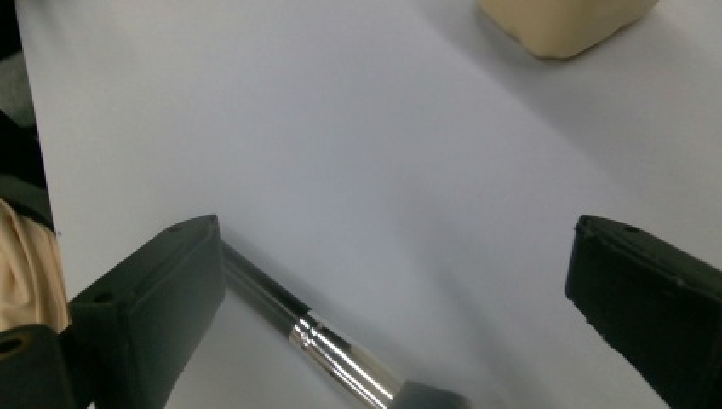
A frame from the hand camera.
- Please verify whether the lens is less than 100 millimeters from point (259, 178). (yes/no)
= no
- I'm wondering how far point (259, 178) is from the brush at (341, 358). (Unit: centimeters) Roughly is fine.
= 11
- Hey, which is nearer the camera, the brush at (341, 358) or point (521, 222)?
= brush at (341, 358)
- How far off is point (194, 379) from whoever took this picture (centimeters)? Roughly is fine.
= 18
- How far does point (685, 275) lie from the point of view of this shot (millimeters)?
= 64
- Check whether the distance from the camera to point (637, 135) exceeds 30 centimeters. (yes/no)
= no
